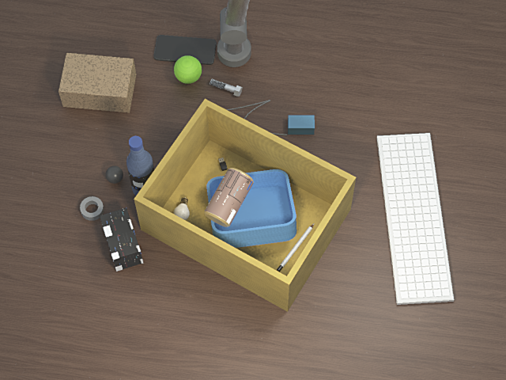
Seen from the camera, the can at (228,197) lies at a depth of 2.63 m.
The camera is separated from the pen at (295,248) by 2.74 m.
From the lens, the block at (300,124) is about 2.86 m away.
